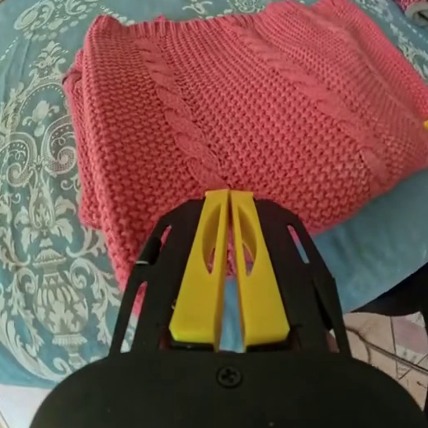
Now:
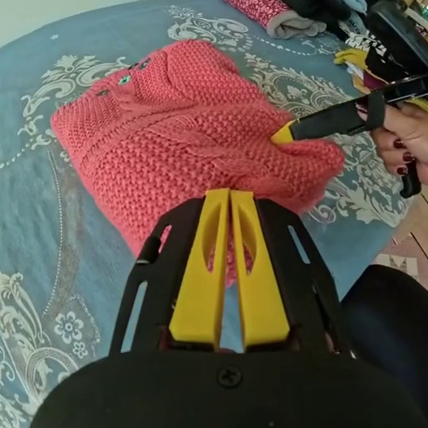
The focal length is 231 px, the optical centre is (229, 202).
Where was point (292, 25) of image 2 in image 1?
[426, 16]
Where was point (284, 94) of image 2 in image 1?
[421, 70]
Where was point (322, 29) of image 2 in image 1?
out of view
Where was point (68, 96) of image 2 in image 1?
out of view
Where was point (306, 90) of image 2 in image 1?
out of view
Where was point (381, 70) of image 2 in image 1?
out of view
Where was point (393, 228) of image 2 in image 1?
out of view
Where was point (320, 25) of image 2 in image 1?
out of view
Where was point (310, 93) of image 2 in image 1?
out of view
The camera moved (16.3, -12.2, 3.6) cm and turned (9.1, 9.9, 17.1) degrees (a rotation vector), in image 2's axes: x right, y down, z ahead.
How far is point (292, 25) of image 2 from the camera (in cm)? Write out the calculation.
In image 1: (426, 16)
Lens distortion: too large to triangulate
Depth by eye: about 57.2 cm
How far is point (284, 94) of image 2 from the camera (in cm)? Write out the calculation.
In image 1: (421, 70)
Lens distortion: too large to triangulate
Depth by eye: about 47.3 cm
